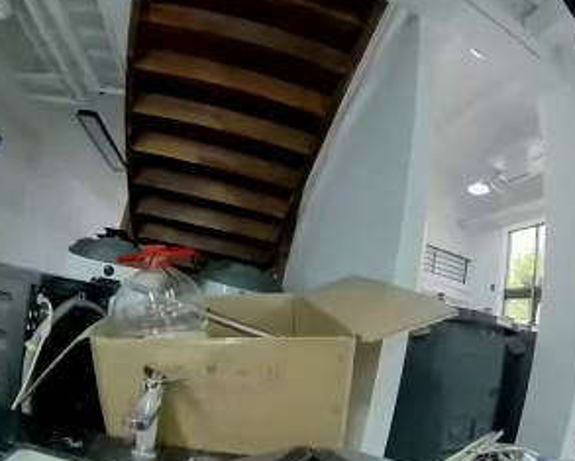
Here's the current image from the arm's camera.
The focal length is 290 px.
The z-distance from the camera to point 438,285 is 476.6cm.
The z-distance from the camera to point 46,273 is 64.3cm.
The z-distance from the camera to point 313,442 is 51.9cm.
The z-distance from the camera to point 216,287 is 150.7cm.
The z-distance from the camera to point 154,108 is 179.8cm.
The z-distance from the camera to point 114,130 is 274.3cm.
